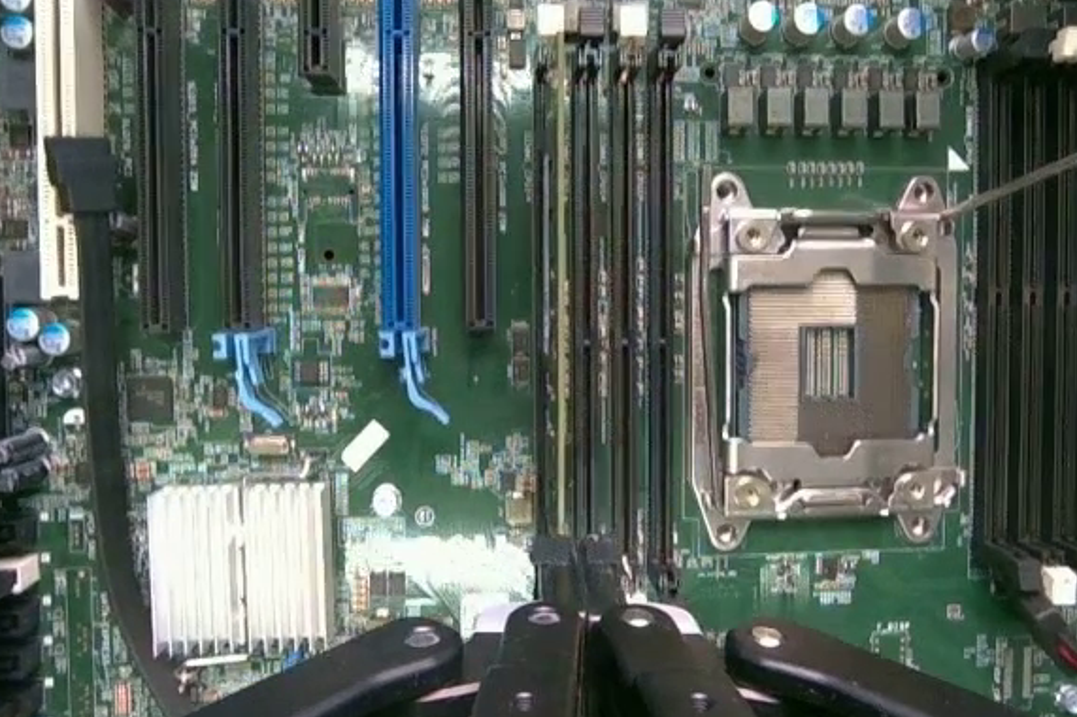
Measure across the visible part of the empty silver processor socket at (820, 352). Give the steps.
Actual size ≈ 8.4 cm
Edges: (818, 210), (824, 516)
Size in pixels = √((824 − 818)² + (516 − 210)²) = 306 px
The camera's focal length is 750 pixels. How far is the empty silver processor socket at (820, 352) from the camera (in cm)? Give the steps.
Distance from the camera = focal length × actual size ÷ size in pixels = 750 × 8.4 ÷ 306 = 20.6 cm
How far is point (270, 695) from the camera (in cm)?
8.6
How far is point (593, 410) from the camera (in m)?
0.201
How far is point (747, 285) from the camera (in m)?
0.199
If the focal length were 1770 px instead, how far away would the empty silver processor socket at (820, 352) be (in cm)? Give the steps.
Distance from the camera = focal length × actual size ÷ size in pixels = 1770 × 8.4 ÷ 306 = 48.6 cm
